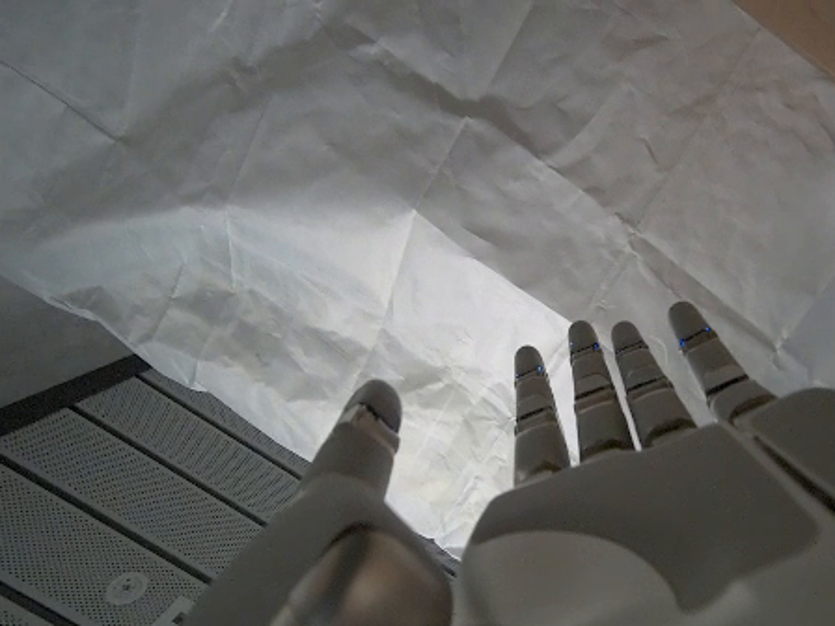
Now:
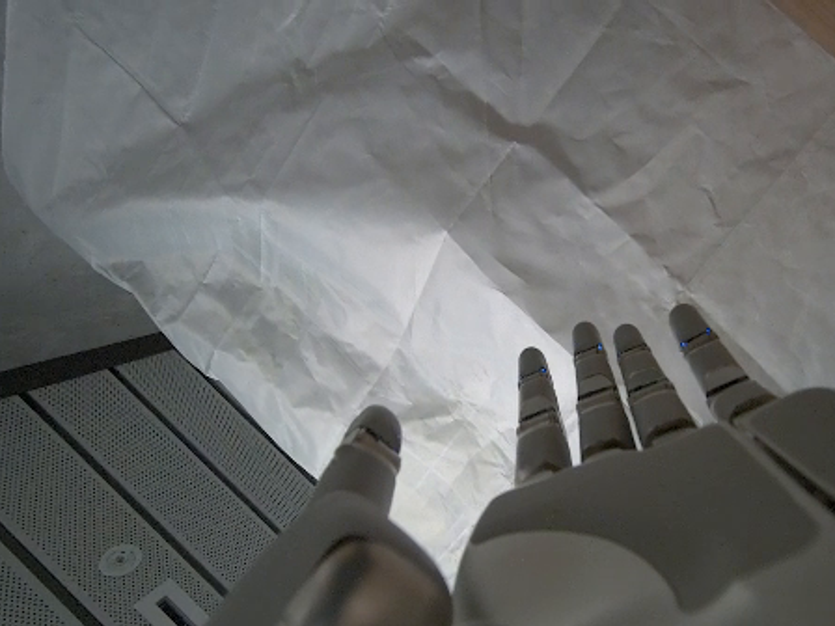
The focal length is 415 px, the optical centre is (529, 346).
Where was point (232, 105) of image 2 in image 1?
[173, 113]
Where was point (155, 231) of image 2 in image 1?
[111, 253]
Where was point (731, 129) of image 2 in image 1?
[658, 82]
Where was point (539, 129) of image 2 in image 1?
[487, 102]
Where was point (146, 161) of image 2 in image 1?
[87, 182]
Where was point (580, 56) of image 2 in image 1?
[516, 29]
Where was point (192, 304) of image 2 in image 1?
[165, 320]
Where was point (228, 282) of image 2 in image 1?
[199, 292]
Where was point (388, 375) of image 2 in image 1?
[376, 355]
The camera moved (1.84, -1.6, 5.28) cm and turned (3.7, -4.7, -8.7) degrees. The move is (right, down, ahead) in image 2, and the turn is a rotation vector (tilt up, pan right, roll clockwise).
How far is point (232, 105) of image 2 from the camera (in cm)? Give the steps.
Same point in image 1: (173, 113)
Lens distortion: small, but non-square pixels can throw off triangulation
Depth ≈ 58.8 cm
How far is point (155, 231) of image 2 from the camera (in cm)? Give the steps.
Same point in image 1: (111, 253)
Lens distortion: small, but non-square pixels can throw off triangulation
Depth ≈ 67.3 cm
